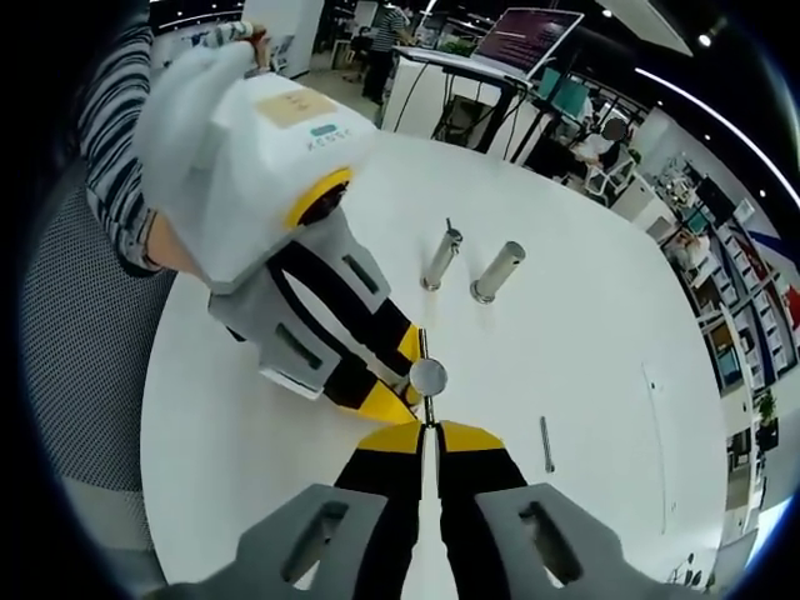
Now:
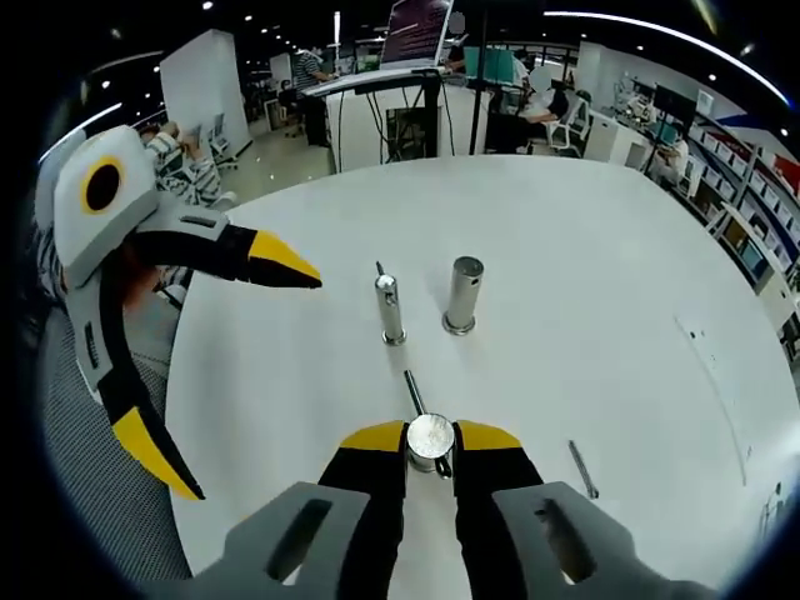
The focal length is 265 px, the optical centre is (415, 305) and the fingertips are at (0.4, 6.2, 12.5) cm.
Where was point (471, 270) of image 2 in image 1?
[517, 254]
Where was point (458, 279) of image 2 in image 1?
[504, 256]
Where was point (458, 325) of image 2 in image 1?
[482, 294]
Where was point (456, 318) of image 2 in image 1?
[484, 288]
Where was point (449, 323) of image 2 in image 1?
[476, 290]
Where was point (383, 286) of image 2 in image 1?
[454, 236]
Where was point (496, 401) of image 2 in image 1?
[494, 366]
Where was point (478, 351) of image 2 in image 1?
[490, 323]
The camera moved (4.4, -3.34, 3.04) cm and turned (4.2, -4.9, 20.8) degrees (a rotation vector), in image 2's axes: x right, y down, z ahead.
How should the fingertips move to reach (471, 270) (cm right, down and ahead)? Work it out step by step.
Same point in image 1: (517, 254)
Lens distortion: too large to triangulate
Estimated depth: about 16.1 cm
Right of the camera = (x - centre x) * depth / focal length = (471 - 415) * 16.1 / 265 = 3.4 cm
Down from the camera = (y - centre y) * depth / focal length = (270 - 305) * 16.1 / 265 = -2.1 cm
Offset = (right, down, depth) - fingertips = (3.4, -2.1, 16.1) - (0.4, 6.2, 12.5) = (3.0, -8.3, 3.6) cm
Between the fingers? no
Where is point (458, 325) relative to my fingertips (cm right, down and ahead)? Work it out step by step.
Same point in image 1: (482, 294)
Lens distortion: small
With the camera's turn undone = (482, 294) rotated by (-4.2, 4.9, -20.8) degrees = (501, 285)
Disparity in x = 501 - 458 = 43 px
Pixels from centre = 501 - 415 = 86 px
Depth = (focal length * move right - pixels from centre * move ahead) / disparity = (265 * 4.4 - 86 * 3.04) / 43 = (1166 - 261.44) / 43 = 904.56 / 43 = 21.0 cm
Right of the camera = (x - centre x) * depth / focal length = (458 - 415) * 21.0 / 265 = 3.4 cm
Down from the camera = (y - centre y) * depth / focal length = (325 - 305) * 21.0 / 265 = 1.6 cm
Offset = (right, down, depth) - fingertips = (3.4, 1.6, 21.0) - (0.4, 6.2, 12.5) = (3.0, -4.6, 8.5) cm
Between the fingers? no
